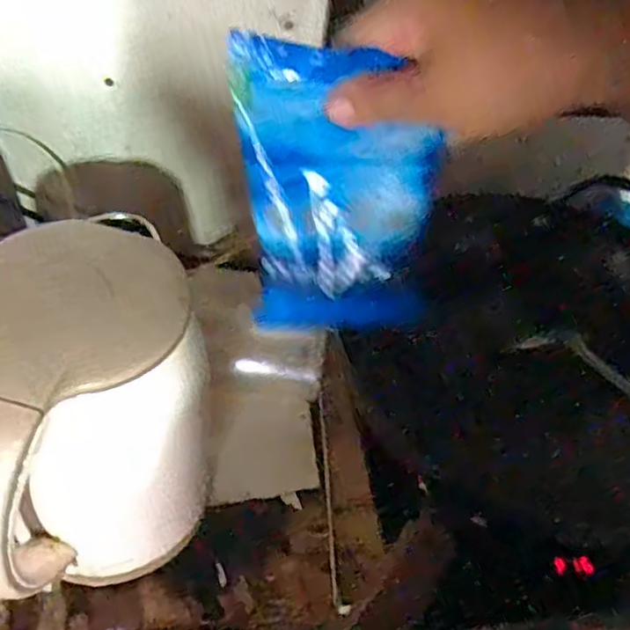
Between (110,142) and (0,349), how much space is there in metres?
0.34

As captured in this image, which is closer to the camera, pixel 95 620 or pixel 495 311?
pixel 95 620

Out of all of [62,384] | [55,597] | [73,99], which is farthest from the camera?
[73,99]

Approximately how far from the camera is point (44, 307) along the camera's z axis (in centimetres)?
36.6

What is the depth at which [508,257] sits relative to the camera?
55.1 centimetres

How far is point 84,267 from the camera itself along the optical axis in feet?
1.28

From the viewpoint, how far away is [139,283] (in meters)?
0.39

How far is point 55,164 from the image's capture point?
640mm

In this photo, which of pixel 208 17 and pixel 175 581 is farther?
pixel 208 17

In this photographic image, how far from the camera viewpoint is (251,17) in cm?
57.5

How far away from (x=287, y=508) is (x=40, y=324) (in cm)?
28.3

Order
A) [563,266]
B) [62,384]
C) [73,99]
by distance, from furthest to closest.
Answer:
[73,99] → [563,266] → [62,384]

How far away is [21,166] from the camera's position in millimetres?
641

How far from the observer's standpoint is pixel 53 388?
13.25 inches

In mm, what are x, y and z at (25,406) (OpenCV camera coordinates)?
(-143, 45, 329)

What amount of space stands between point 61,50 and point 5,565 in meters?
0.44

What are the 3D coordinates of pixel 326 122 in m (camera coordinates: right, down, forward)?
(0.005, -0.088, 0.306)

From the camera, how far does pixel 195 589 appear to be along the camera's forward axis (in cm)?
51.4

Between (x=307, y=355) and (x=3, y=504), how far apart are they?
31.7 cm

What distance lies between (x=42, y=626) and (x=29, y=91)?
1.463 ft

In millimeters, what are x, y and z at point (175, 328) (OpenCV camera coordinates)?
(-79, 8, 378)

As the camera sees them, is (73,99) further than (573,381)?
Yes

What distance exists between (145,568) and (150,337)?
0.22 meters
